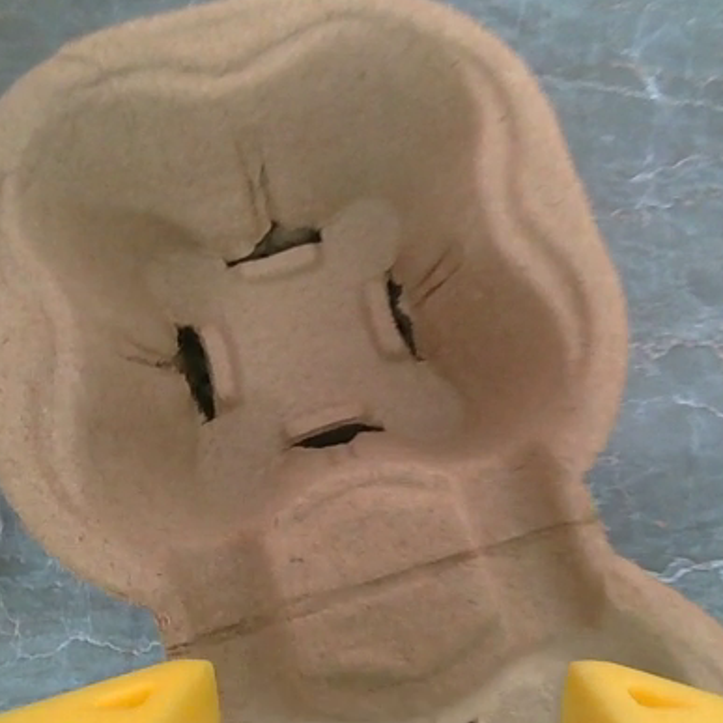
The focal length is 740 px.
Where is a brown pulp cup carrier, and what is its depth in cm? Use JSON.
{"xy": [290, 292], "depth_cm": 16.0}
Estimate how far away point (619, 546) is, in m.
0.218
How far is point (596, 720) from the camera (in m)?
0.080
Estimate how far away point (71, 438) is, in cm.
11.4
